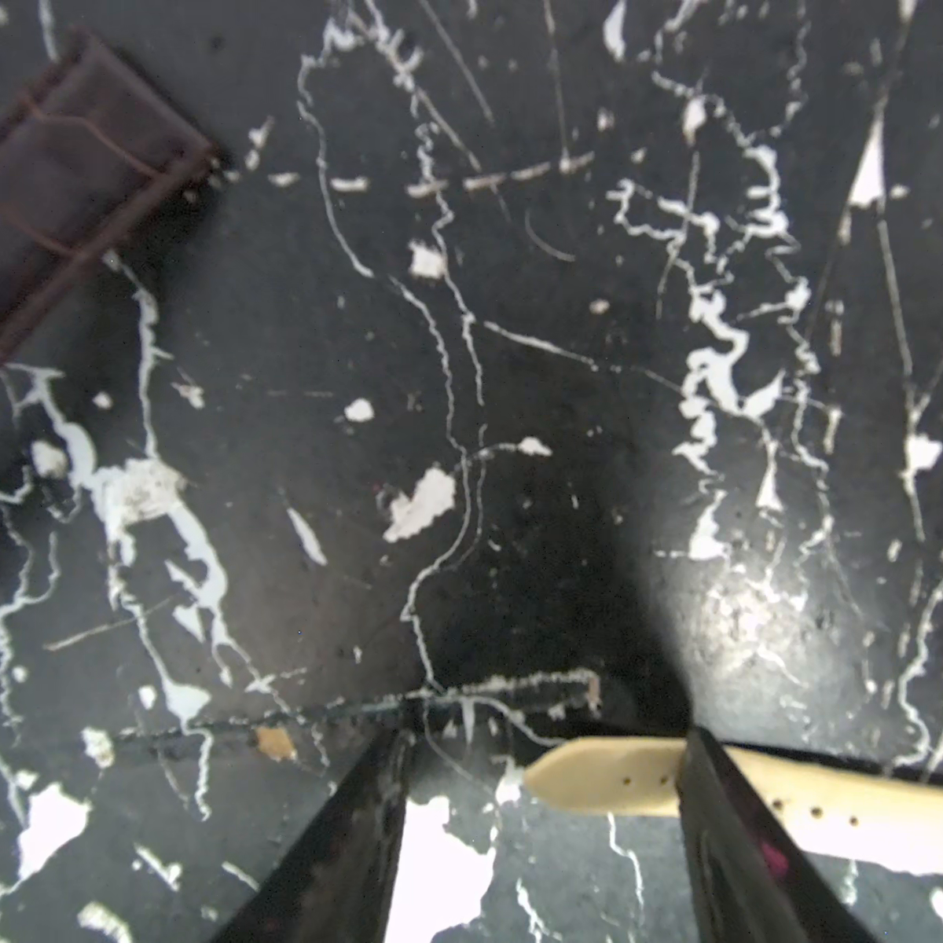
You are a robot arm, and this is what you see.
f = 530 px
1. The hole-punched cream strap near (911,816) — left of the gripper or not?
no
